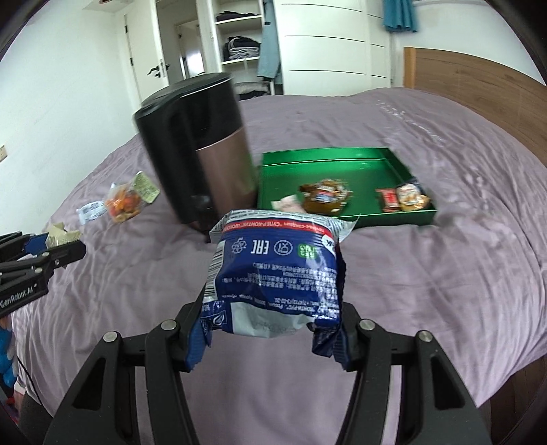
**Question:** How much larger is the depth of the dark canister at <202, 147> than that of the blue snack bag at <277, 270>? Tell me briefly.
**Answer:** Roughly 0.145 m.

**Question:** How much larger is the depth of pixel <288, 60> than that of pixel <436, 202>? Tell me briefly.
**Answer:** Roughly 0.855 m.

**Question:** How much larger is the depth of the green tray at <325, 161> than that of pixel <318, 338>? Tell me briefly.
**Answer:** Roughly 0.360 m.

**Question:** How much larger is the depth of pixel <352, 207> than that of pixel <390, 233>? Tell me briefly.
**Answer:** Roughly 0.069 m.

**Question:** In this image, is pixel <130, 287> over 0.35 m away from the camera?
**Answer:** no

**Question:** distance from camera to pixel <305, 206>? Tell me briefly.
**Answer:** 0.313 m from the camera.

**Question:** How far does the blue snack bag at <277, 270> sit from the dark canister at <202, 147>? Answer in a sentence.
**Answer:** It's about 0.200 m.

